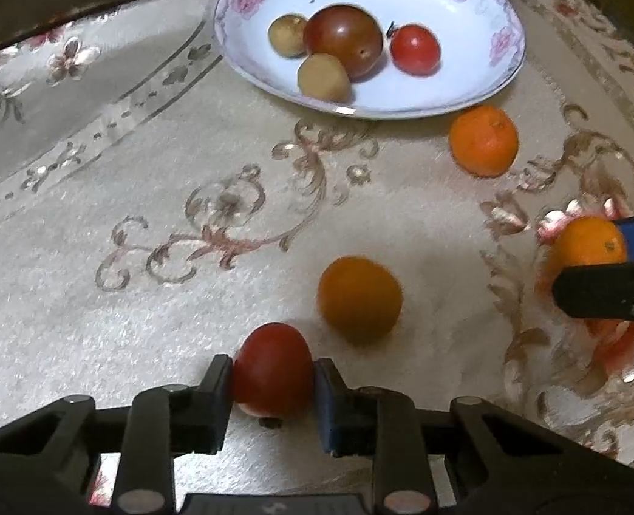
Q: Depth-wise, the large dark red-brown tomato near 344,40 or the duller orange fruit near 359,298: which comes first?
A: the duller orange fruit
Q: I need the depth offset of the small red tomato near 416,49 relative to the cloth-covered bench near 39,291, please. (in mm) No need to be exact.
A: 39 millimeters
Q: Determine whether pixel 592,426 or the brighter mandarin near 483,140 is closer to the camera.
A: pixel 592,426
Q: Give me the depth of pixel 415,304. (in mm) No need to be exact.
A: 188 millimeters
Q: Need depth of pixel 156,243 from the camera. (in mm) No need to be exact.
A: 199 millimeters
Q: which is deeper pixel 179,188 or pixel 334,463
A: pixel 179,188
